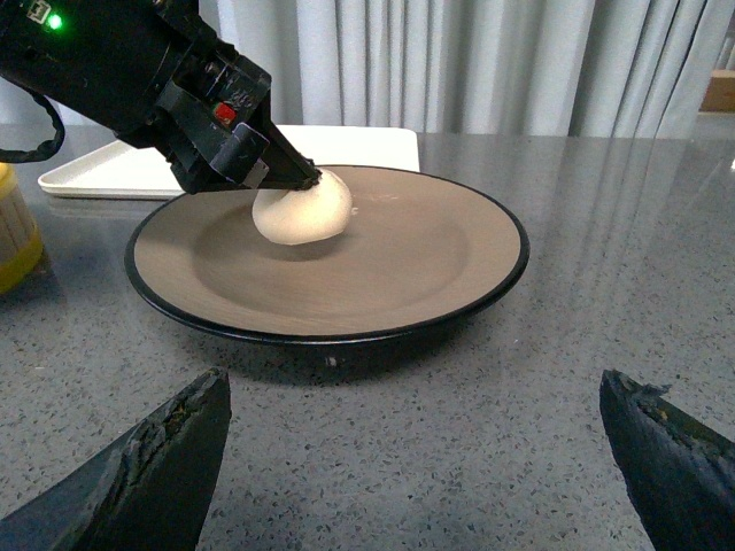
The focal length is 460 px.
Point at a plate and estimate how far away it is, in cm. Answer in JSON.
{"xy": [430, 249], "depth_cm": 29.8}
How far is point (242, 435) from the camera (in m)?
0.20
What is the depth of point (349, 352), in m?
0.24
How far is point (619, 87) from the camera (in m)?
0.63
